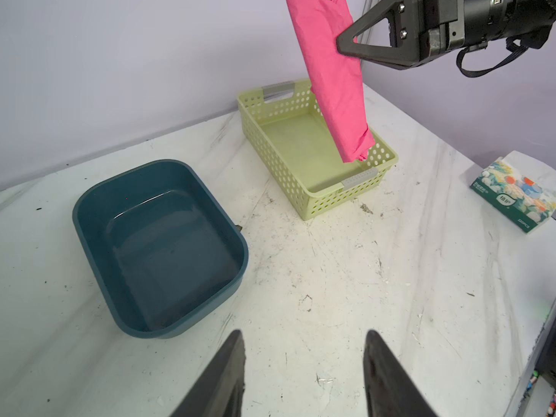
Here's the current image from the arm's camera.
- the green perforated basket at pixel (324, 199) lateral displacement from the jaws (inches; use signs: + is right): 1.4
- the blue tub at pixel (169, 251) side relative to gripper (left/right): left
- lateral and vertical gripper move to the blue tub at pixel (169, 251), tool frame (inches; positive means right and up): -8.2, -6.2
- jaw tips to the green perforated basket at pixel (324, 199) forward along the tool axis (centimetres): 33.2
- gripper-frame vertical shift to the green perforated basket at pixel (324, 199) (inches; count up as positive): -4.4
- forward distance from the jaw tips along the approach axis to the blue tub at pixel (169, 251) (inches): 10.3
